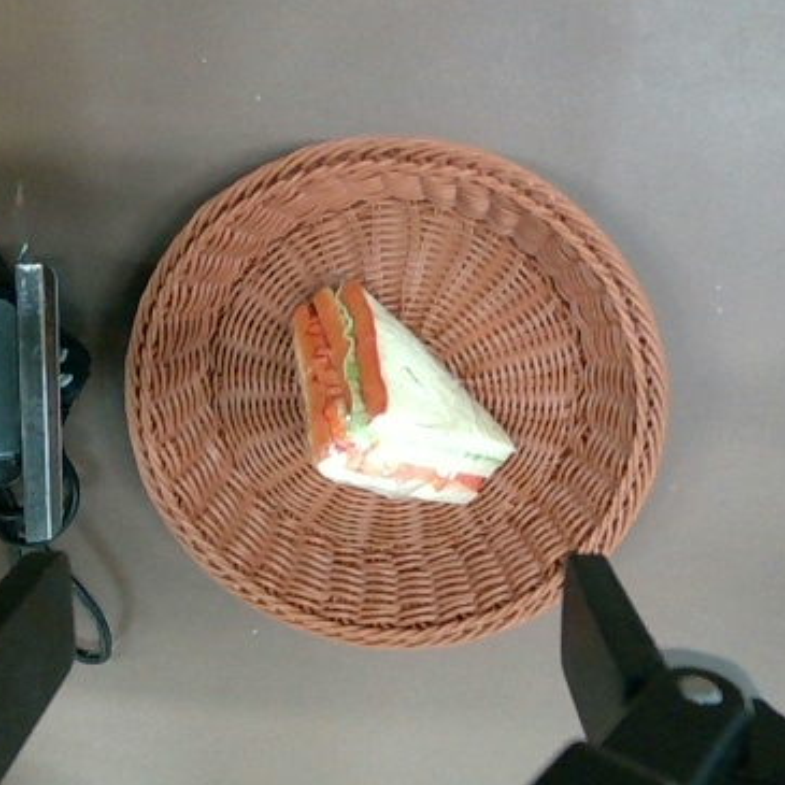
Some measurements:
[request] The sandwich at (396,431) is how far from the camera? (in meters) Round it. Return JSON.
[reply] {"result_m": 0.38}
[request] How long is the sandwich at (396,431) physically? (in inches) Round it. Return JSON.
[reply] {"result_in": 5}
